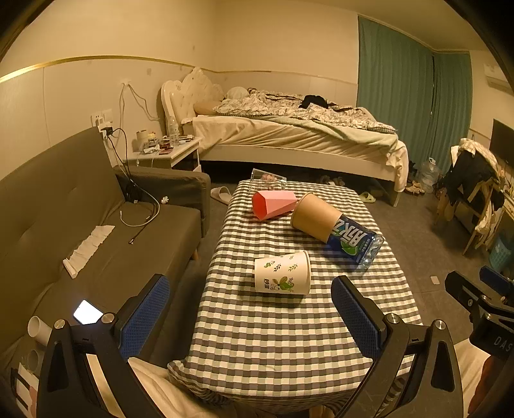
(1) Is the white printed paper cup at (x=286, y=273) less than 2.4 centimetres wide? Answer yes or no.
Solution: no
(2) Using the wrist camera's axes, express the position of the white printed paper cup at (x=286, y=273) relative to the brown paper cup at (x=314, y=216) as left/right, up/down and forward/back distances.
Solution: left 7.8 centimetres / down 8.3 centimetres / back 10.7 centimetres
